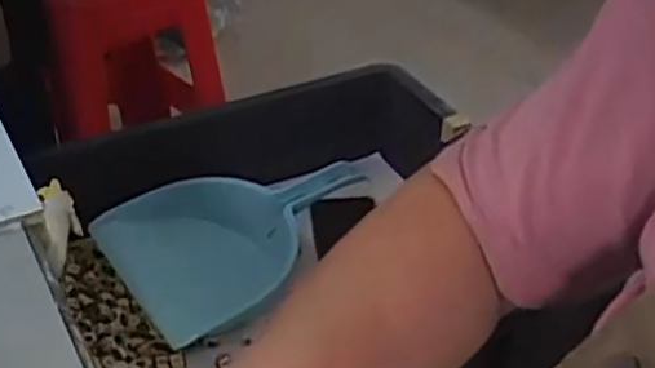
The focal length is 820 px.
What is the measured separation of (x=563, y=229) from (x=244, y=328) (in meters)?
0.47

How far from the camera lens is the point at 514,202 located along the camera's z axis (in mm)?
343

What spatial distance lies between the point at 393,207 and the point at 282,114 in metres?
0.52

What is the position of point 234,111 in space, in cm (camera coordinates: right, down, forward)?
(-9.7, -7.5, 84.6)

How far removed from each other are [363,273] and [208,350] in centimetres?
45.6

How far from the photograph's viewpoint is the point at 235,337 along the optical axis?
74.8 centimetres

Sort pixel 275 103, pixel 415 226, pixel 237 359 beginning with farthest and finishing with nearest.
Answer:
pixel 275 103, pixel 237 359, pixel 415 226

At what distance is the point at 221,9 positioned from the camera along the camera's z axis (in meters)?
2.06

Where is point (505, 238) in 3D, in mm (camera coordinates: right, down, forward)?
(72, 23, 345)

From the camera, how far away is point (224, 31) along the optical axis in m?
2.20

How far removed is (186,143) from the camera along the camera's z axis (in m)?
0.84

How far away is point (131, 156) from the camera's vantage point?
82.6 centimetres

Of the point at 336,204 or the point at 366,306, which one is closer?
the point at 366,306

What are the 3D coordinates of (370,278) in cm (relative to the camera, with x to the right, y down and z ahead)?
(1.6, 3.6, 31.6)

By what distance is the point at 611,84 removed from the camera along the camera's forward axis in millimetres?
305

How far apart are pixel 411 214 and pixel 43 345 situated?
0.17m

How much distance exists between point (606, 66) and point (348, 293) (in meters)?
0.12

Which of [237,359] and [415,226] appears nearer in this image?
[415,226]

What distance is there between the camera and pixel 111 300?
30.41 inches

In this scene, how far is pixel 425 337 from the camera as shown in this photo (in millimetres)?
326

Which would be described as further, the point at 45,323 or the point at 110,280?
the point at 110,280

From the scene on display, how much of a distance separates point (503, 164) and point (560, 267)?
1.90 inches

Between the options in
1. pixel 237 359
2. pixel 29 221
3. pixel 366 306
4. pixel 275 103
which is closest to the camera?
pixel 366 306
